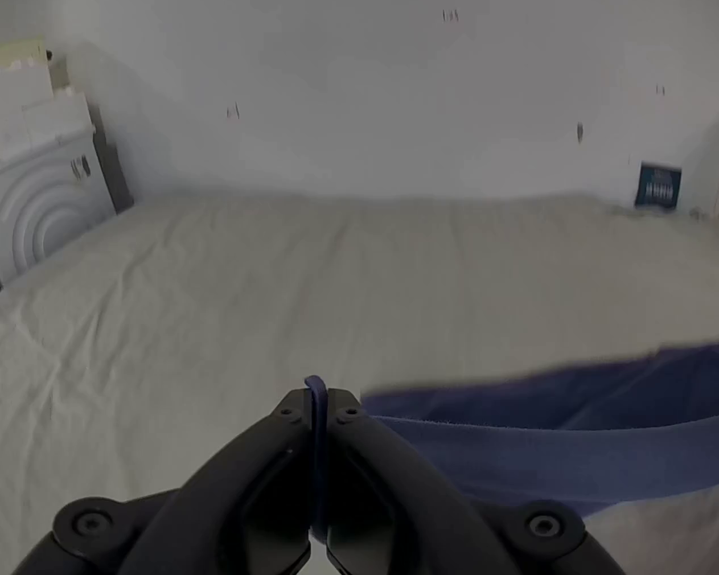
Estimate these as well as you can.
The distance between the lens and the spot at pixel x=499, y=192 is 79.2 cm.
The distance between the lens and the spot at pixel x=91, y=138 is 81.3 cm.
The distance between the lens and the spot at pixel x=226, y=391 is 32.0 cm.
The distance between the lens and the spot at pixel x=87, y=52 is 72.3 cm.
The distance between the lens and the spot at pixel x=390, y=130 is 76.5 cm.
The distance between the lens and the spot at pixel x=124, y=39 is 69.0 cm.
